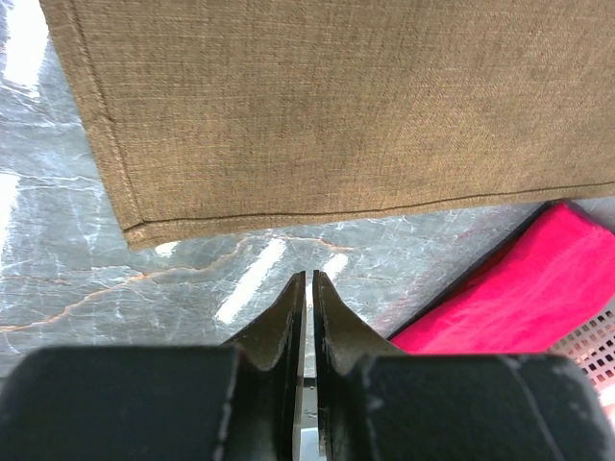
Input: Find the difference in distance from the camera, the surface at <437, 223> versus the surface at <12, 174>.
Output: 11.5 centimetres
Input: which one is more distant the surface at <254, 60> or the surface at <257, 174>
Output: the surface at <257, 174>
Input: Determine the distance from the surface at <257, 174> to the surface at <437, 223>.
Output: 14.4 centimetres
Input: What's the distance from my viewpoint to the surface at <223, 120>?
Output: 16.4 centimetres
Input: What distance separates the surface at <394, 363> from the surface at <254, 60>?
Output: 14.3 centimetres
